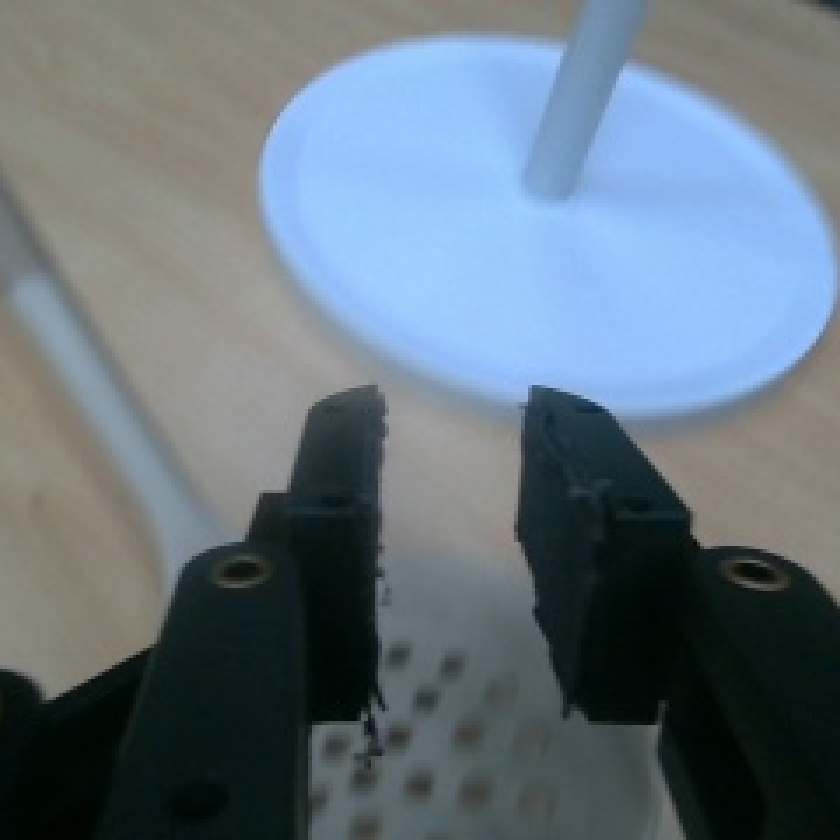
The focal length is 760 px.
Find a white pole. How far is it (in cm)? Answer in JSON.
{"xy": [551, 166], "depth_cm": 26.5}
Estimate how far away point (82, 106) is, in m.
0.301
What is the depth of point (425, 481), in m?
0.211
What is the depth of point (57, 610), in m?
0.179
